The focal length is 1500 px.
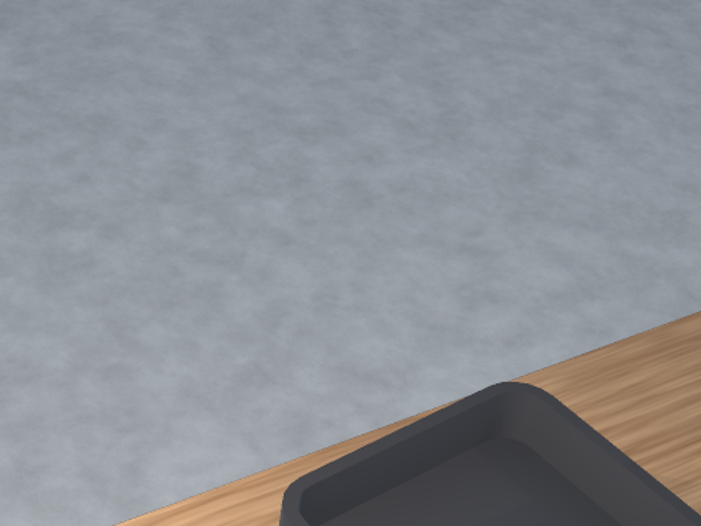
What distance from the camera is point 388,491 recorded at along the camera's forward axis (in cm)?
68.6

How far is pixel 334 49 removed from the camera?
114.96 inches

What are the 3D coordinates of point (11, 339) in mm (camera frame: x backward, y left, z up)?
(-2128, 489, -110)

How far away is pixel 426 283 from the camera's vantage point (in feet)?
7.736

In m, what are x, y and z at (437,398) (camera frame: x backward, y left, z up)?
(-2.143, -0.123, -0.194)

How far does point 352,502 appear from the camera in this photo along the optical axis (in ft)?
2.203

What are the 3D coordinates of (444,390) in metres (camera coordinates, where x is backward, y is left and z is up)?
(-2.160, -0.135, -0.182)

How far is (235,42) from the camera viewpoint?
9.510ft

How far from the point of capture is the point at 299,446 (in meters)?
2.029

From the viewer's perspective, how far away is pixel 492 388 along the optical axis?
706 mm

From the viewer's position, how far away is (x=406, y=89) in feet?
9.279

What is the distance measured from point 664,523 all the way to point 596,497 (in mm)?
39

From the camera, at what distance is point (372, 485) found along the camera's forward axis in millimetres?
674
